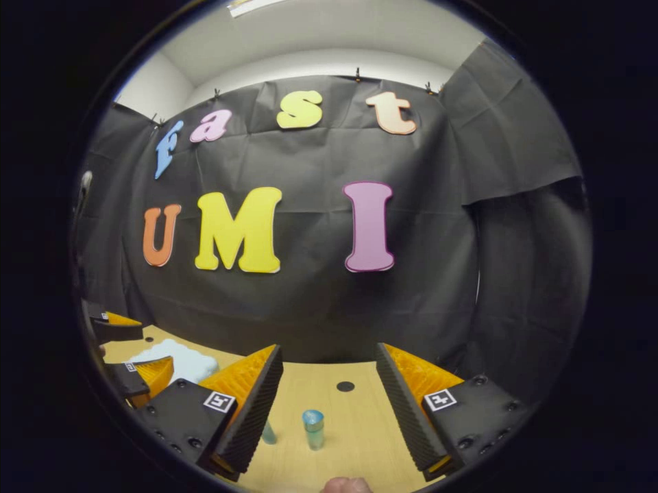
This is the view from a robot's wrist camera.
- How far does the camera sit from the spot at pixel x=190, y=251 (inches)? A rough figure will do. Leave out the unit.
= 29
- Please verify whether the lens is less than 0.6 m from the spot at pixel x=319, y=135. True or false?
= False
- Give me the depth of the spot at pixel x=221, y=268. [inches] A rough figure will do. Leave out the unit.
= 29
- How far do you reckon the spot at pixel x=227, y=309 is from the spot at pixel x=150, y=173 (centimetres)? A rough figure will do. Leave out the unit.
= 77
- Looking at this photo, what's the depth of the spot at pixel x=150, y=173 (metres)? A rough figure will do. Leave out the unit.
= 0.71
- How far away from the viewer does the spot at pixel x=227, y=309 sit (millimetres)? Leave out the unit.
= 731
